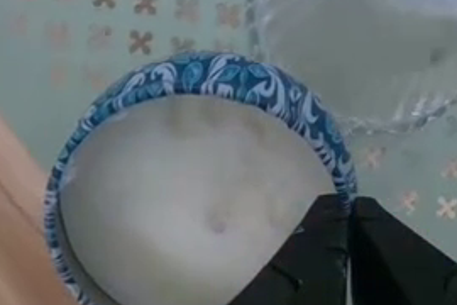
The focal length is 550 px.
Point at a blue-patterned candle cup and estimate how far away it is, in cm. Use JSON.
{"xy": [202, 156], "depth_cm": 10.7}
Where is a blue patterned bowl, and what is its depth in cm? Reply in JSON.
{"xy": [202, 73], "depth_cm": 10.2}
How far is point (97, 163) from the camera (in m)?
0.104
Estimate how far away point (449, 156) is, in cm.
15.6
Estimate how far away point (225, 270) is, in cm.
11.1
